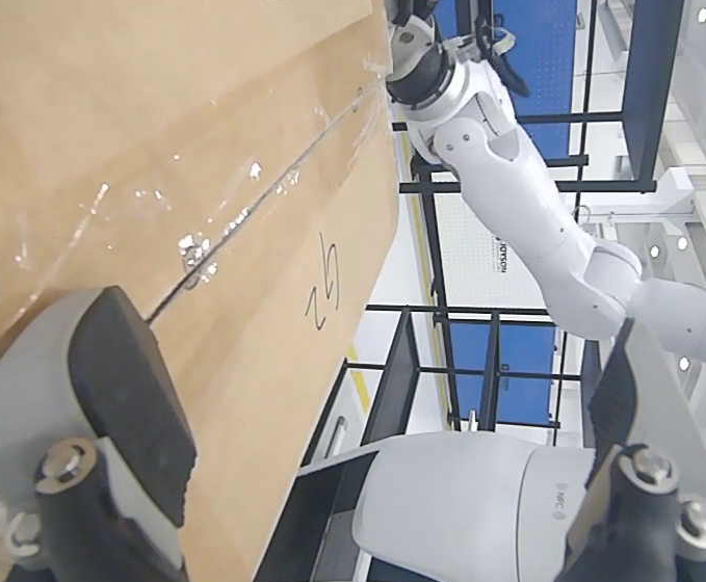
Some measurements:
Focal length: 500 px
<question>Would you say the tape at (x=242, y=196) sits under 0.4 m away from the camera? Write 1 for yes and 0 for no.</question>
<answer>1</answer>
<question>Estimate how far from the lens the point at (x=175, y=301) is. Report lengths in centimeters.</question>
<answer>roughly 15.2 cm</answer>
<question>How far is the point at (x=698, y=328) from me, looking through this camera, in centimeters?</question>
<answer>roughly 55.4 cm</answer>
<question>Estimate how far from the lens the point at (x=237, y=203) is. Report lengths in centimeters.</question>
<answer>roughly 18.4 cm</answer>
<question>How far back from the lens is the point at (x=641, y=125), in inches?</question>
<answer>roughly 37.5 in</answer>
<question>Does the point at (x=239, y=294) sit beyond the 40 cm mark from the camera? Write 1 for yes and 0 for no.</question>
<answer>0</answer>
